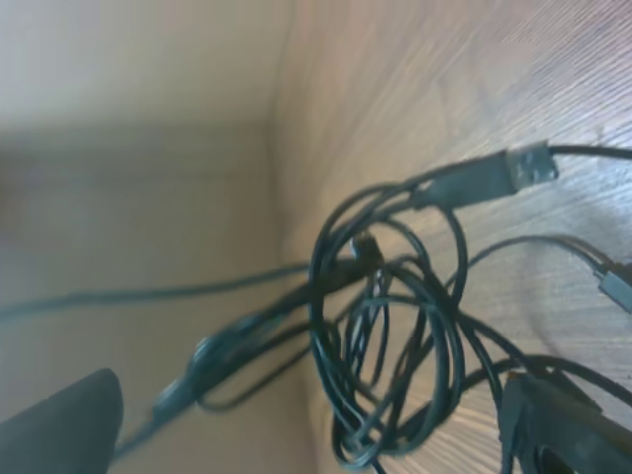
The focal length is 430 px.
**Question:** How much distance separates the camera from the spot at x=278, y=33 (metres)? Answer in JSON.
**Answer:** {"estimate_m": 0.668}

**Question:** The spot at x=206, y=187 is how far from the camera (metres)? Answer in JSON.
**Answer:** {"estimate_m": 0.878}

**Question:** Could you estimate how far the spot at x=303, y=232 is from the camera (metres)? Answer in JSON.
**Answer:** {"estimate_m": 0.710}

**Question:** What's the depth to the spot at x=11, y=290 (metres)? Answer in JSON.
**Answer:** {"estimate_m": 0.783}

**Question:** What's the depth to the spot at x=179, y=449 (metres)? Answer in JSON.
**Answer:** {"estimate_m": 0.788}

